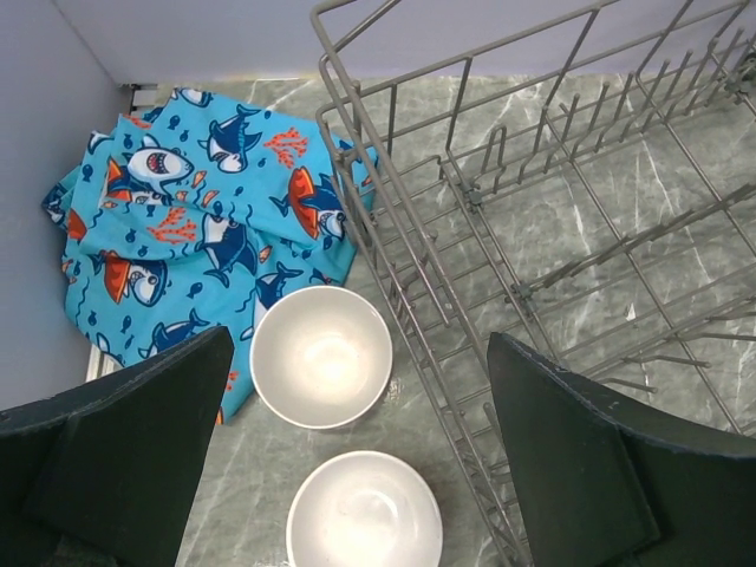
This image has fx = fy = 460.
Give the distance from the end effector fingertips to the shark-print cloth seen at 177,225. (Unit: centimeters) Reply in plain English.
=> I'd put it at 34.9 centimeters.
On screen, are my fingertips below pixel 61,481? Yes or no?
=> No.
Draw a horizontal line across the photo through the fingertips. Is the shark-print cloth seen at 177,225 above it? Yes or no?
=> Yes.
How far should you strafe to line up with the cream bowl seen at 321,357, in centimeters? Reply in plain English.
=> It comes to 4.6 centimeters left.
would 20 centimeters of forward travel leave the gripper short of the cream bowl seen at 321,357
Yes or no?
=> No.
